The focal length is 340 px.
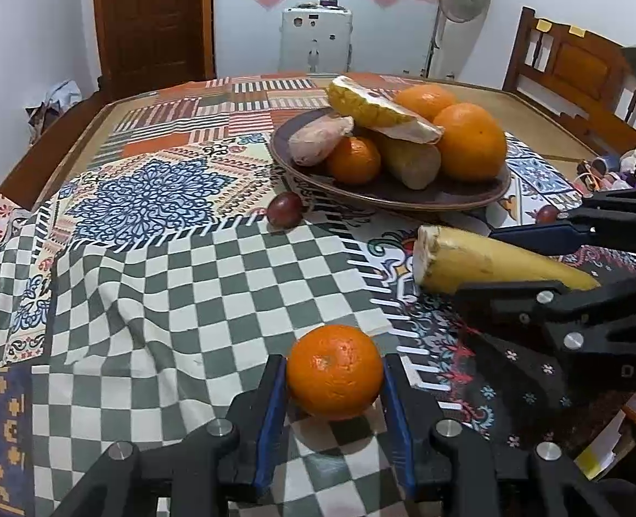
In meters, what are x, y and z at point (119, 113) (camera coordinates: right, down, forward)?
(-0.679, -0.503, 0.932)

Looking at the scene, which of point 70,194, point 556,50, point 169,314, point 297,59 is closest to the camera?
point 169,314

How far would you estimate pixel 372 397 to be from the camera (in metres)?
0.102

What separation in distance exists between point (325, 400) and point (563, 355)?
77 mm

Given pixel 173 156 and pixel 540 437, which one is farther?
pixel 173 156

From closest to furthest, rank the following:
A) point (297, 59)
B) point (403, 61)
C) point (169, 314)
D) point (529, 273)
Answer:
point (529, 273), point (169, 314), point (297, 59), point (403, 61)

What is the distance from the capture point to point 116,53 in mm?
1886

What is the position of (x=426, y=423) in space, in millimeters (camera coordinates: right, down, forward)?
(28, 42, 76)

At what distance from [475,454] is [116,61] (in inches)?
115.45

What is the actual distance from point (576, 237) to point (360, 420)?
0.450 ft

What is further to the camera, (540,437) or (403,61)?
(403,61)

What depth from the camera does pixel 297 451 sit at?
110mm

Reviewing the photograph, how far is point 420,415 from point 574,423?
109 millimetres

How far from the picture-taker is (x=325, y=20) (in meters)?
1.404

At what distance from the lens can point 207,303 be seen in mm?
165

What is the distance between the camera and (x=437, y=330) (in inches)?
6.03

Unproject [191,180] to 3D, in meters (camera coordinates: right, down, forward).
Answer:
(-0.104, -0.064, 0.259)

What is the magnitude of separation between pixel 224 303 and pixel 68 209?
18.5 centimetres

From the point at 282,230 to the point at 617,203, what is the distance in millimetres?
200

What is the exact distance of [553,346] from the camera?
0.089m

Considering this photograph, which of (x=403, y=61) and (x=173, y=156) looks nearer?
(x=173, y=156)

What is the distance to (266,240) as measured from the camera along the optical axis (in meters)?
0.202

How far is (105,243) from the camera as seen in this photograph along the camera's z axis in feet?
0.638
